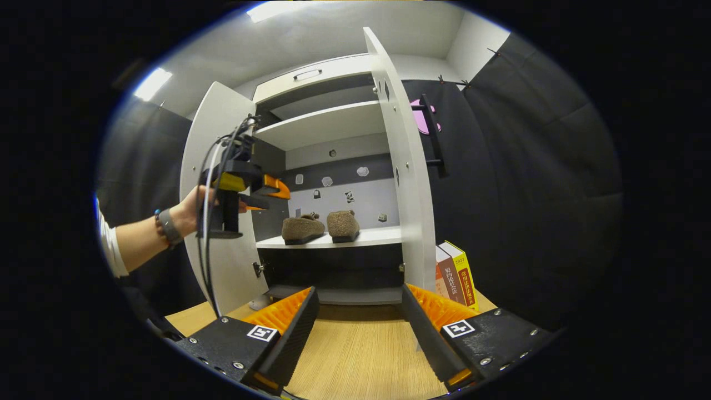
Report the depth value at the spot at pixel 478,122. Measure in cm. 71.9 cm from the camera.
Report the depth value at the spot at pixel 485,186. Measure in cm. 71.0 cm from the camera.
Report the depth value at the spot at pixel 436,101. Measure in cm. 77.4 cm from the camera.
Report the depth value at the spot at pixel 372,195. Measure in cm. 76.7 cm from the camera.
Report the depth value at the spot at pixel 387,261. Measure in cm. 70.8 cm from the camera.
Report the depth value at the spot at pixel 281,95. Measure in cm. 50.6 cm from the camera.
